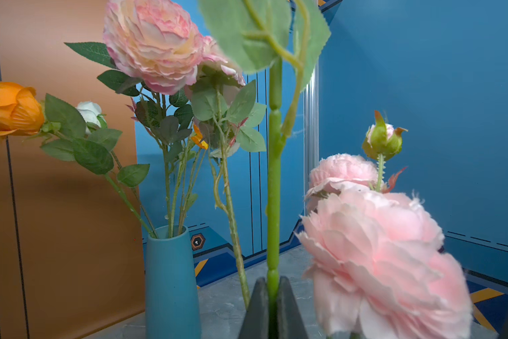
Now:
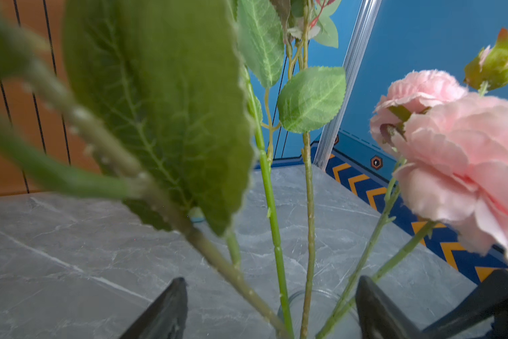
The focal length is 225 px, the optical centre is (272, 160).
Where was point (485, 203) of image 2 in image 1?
[368, 303]
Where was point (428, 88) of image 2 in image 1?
[336, 171]
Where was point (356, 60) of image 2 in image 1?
[314, 137]
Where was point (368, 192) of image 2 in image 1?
hidden
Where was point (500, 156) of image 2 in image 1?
[354, 253]
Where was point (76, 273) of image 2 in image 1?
out of view
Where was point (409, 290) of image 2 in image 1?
out of view
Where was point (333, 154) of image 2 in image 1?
hidden
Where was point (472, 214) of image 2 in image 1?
[358, 320]
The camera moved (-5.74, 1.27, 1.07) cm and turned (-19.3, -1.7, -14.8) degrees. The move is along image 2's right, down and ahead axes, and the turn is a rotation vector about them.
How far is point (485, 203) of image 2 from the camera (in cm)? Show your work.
In image 1: (368, 303)
Lens distortion: small, but non-square pixels can throw off triangulation
Estimated depth ≈ 9.2 cm
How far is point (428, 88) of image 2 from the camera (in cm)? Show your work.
In image 1: (336, 171)
Lens distortion: small
Without the rotation = (336, 171) rotated by (19.3, 1.7, 14.8) degrees = (350, 112)
Disparity in x = 350 - 428 = -78 px
Pixels from centre = 350 - 272 = 78 px
Depth = (focal length · move right - pixels from centre · move ahead) / disparity = (225 · (-5.74) - 78 · 1.07) / (-78) = (-1291.5 - 83.46) / (-78) = -1374.96 / (-78) = 17.6 cm
